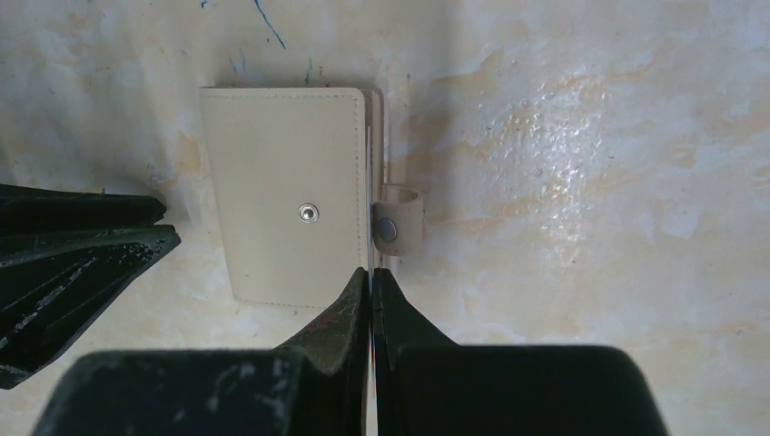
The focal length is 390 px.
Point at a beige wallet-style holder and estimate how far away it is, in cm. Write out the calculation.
Position in the image: (313, 220)
Edges: (217, 205), (381, 178)
Span in the image = √((381 - 217)² + (205 - 178)²) = 166 px
Physical span ≈ 7.7 cm
Distance = focal length · physical span / span in the image = 390 · 7.7 / 166 = 18.1 cm
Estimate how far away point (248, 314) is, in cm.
22.5
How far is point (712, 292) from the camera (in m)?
0.165
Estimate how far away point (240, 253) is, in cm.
18.7
